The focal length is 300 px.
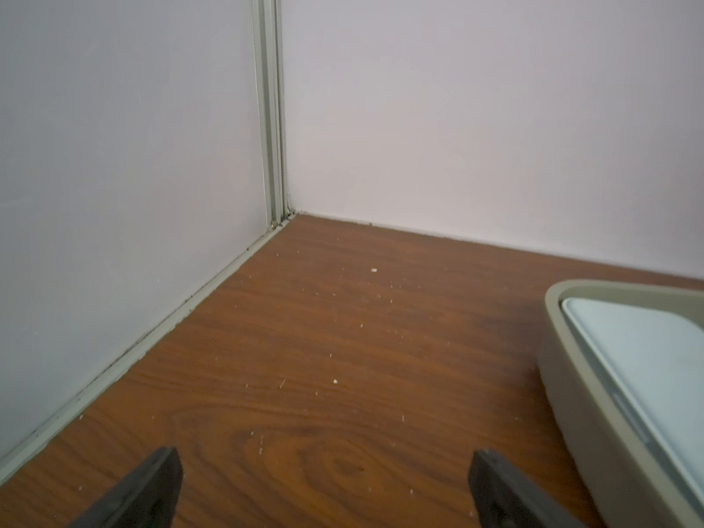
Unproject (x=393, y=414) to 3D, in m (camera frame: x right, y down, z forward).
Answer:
(0.029, 0.104, 0.217)

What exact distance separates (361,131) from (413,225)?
0.565ft

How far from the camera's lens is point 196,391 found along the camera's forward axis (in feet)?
0.707

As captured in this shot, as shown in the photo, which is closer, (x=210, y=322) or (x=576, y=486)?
(x=576, y=486)

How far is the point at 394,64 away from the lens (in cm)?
44.8

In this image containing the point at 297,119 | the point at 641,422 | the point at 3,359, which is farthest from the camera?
the point at 297,119

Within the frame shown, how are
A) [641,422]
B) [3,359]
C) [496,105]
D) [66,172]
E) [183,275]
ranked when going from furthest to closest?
1. [496,105]
2. [183,275]
3. [66,172]
4. [3,359]
5. [641,422]

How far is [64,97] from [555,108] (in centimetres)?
54.0

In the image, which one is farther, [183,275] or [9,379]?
[183,275]

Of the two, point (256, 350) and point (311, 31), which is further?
point (311, 31)

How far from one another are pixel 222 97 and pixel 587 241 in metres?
0.568

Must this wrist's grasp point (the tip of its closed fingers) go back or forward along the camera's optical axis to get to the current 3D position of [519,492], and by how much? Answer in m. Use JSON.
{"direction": "back", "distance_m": 0.020}

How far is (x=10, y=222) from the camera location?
186mm

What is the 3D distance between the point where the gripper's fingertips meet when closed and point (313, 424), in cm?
12.5

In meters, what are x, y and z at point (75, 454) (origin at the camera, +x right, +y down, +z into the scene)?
(-0.180, 0.116, 0.170)

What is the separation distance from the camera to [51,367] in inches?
8.44

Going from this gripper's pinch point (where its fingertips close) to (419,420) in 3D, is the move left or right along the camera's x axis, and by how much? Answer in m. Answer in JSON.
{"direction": "right", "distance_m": 0.057}

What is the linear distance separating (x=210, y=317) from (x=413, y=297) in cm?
21.8

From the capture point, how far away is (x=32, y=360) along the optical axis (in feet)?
0.667

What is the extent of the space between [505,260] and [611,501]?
298 millimetres

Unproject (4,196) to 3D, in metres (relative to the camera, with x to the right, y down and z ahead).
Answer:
(-0.237, -0.043, 0.181)

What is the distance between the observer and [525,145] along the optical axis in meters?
0.458

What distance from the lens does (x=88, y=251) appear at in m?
0.240

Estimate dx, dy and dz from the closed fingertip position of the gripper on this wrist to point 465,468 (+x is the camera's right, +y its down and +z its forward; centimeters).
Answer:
(8.1, 6.7, 9.8)

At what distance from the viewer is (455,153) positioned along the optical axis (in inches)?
18.95

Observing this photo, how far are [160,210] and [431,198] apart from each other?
403mm

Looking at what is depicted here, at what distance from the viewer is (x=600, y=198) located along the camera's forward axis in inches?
18.37
